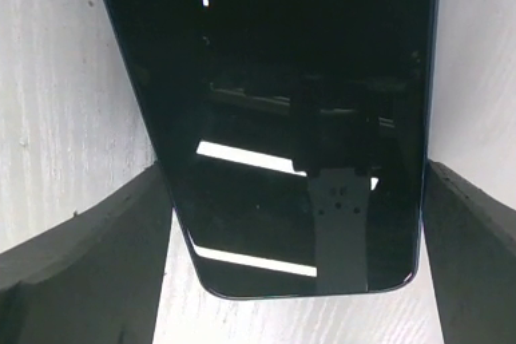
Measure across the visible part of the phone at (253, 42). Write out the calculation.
True size ≈ 7.1 cm
Opposite edges: (120, 49), (435, 33)
Apparent size = √((435 - 120)² + (49 - 33)²) = 315 px
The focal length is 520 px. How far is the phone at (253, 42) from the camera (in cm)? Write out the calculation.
Depth = focal length × true size / apparent size = 520 × 7.1 / 315 = 11.7 cm
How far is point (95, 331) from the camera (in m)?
0.089
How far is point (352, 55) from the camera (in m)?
0.119
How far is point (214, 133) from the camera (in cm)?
13.1
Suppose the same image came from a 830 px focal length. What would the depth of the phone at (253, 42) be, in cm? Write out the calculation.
Depth = focal length × true size / apparent size = 830 × 7.1 / 315 = 18.7 cm
